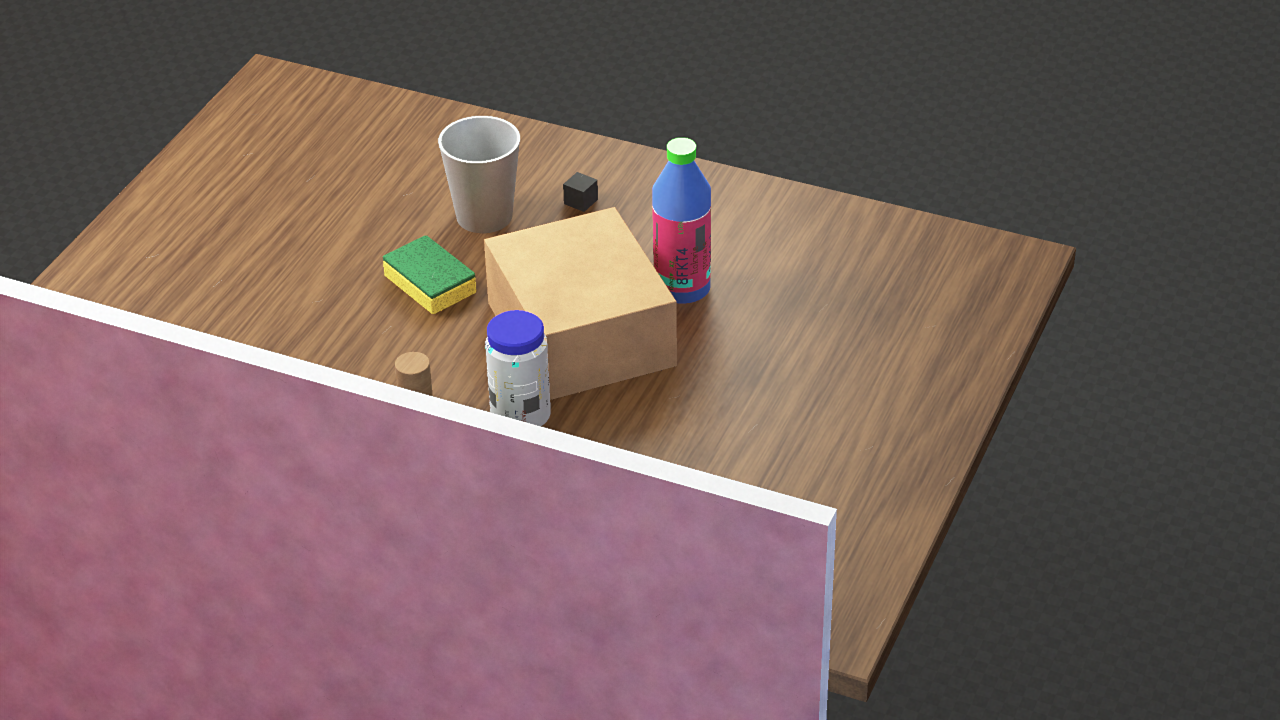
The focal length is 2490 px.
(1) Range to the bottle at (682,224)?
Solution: roughly 2.62 m
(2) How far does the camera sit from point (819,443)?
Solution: roughly 2.52 m
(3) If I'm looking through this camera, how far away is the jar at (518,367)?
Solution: roughly 2.47 m
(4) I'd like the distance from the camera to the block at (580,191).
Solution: roughly 2.81 m
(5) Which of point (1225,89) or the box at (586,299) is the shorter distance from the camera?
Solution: the box at (586,299)
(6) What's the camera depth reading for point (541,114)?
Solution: roughly 4.19 m
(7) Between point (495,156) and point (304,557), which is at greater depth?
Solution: point (495,156)
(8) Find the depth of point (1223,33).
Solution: roughly 4.35 m
